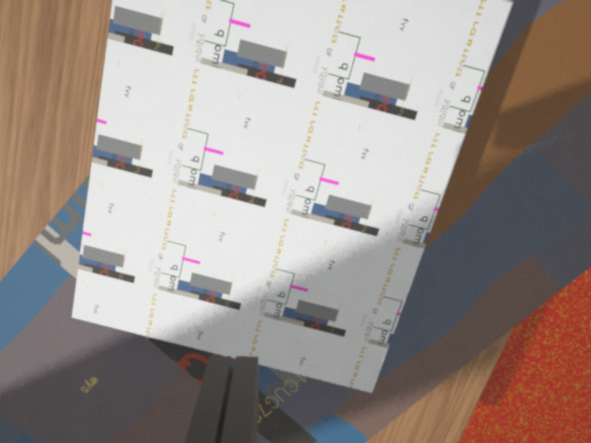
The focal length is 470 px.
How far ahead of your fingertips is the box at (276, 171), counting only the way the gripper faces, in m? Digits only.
0.112
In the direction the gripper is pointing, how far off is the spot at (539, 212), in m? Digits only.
0.143
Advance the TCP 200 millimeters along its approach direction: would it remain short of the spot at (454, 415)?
Nope.
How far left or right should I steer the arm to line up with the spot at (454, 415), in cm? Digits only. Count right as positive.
11.3
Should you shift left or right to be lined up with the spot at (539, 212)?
right
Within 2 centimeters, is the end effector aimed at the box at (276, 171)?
Nope.
